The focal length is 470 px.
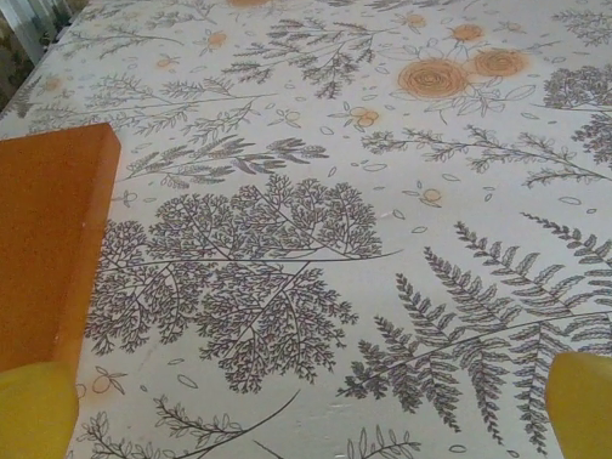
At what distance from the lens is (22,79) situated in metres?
0.43

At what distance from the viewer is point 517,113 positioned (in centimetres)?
24.7

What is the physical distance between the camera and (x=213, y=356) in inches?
7.15

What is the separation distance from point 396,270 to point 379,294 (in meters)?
0.01

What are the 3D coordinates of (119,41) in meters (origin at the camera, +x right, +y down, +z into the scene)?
(-0.142, -0.143, 0.351)

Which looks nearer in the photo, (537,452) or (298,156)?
(537,452)

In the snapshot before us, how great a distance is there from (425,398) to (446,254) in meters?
0.06

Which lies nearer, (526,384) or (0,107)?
(526,384)

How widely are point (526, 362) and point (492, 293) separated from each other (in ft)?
0.09

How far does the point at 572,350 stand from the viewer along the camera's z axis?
167 millimetres

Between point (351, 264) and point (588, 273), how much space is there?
0.09m

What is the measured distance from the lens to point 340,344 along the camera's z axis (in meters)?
0.18

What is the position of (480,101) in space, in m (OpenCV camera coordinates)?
(0.096, -0.070, 0.257)

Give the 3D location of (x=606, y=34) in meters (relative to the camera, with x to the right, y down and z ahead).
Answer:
(0.184, -0.119, 0.283)

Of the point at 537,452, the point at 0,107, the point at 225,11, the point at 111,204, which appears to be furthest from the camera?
the point at 0,107

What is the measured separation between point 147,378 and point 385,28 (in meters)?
0.26

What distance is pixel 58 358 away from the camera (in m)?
0.17

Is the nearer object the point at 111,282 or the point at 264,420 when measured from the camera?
the point at 264,420

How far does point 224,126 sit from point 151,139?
0.04 metres

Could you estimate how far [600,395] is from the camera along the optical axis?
0.259 feet

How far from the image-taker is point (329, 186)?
0.23m

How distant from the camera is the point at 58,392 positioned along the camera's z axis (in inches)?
3.55

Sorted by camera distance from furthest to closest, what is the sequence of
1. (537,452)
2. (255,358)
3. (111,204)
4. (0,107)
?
1. (0,107)
2. (111,204)
3. (255,358)
4. (537,452)
